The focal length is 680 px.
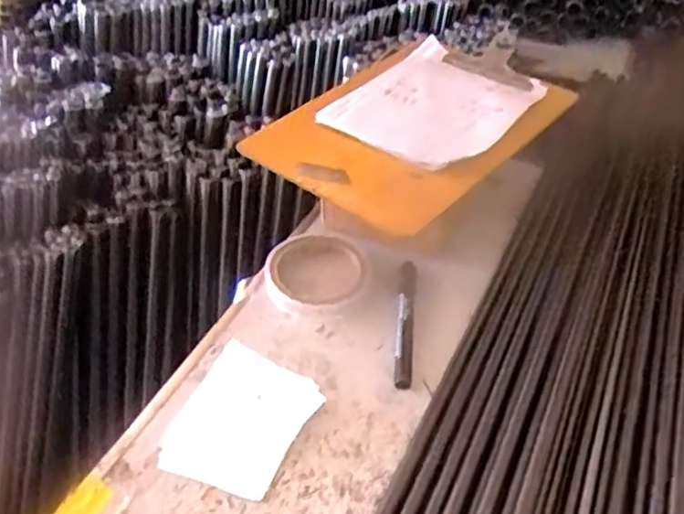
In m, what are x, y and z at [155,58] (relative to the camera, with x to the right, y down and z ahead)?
(-0.283, -0.300, 1.038)

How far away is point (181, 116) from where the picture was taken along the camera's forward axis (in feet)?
3.140

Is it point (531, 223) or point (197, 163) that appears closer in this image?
point (531, 223)

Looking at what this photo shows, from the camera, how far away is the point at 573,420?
51.3 centimetres

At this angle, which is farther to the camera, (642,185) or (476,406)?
(642,185)

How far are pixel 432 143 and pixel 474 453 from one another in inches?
10.82

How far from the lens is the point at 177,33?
102.9 cm

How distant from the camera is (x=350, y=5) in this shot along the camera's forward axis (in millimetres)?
1013

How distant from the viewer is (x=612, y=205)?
690mm

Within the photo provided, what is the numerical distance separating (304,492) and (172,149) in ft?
1.886

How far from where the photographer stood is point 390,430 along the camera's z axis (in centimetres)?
52.1

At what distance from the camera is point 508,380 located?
1.775 feet

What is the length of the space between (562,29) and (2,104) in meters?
0.781

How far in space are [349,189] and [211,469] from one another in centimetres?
24.1

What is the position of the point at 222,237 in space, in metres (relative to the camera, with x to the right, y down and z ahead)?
(-0.158, -0.026, 0.904)

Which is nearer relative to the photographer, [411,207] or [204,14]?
[411,207]

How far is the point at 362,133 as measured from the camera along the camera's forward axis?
2.075 feet

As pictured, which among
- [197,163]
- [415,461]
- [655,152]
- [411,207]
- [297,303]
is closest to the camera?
[415,461]

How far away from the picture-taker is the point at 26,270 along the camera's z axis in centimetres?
72.6

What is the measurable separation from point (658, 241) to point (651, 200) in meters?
0.067

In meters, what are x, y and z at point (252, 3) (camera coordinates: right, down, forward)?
(-0.131, -0.371, 1.003)

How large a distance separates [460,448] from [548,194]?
32.8 centimetres

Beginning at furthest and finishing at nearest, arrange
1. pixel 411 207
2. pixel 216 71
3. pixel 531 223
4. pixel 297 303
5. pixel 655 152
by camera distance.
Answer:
1. pixel 216 71
2. pixel 655 152
3. pixel 531 223
4. pixel 297 303
5. pixel 411 207
